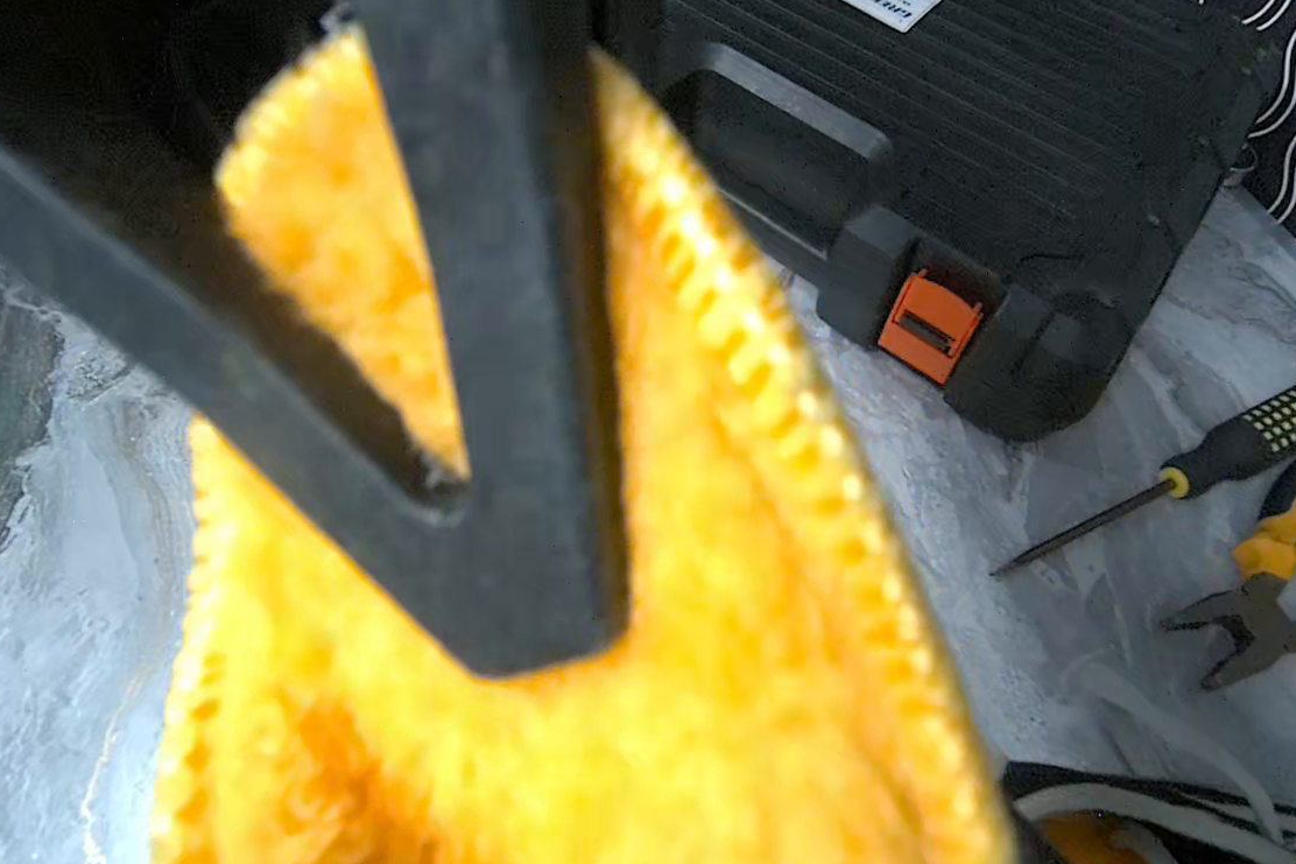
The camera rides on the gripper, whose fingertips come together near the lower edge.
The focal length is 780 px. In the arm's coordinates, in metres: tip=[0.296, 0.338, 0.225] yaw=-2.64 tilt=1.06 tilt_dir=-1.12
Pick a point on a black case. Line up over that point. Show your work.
Black case: pixel (942, 127)
Going straight down, the gripper lands at: (664, 847)
Error right in the picture ≈ 0.146 m
Error up in the picture ≈ 0.309 m
Picture right, in the arm's axes = (cos(yaw), sin(yaw)) = (cos(-2.64), sin(-2.64)) = (-0.877, -0.481)
Picture up, in the arm's axes = (-sin(yaw), cos(yaw)) = (0.481, -0.877)
Move = error right × picture right + error up × picture up = 0.146 × (-0.877, -0.481) + 0.309 × (0.481, -0.877) = (0.021, -0.341) m
New position = tip + move = (0.296, 0.338) + (0.021, -0.341) = (0.317, -0.003) m
Distance to move = √(0.021² + (-0.341)²) = 0.342 m
Lined up before the move (within 0.02 m)? 0.342 ≥ 0.02, so no
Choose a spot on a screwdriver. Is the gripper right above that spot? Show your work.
Screwdriver: pixel (1187, 471)
Going straight down, the gripper lands at: (664, 847)
Error right in the picture ≈ 0.258 m
Error up in the picture ≈ 0.167 m
Picture right, in the arm's axes = (cos(yaw), sin(yaw)) = (cos(-2.64), sin(-2.64)) = (-0.877, -0.481)
Picture up, in the arm's axes = (-sin(yaw), cos(yaw)) = (0.481, -0.877)
Move = error right × picture right + error up × picture up = 0.258 × (-0.877, -0.481) + 0.167 × (0.481, -0.877) = (-0.146, -0.271) m
New position = tip + move = (0.296, 0.338) + (-0.146, -0.271) = (0.150, 0.067) m
Distance to move = √((-0.146)² + (-0.271)²) = 0.308 m
Lined up (within 0.02 m)? 0.308 ≥ 0.02, so no
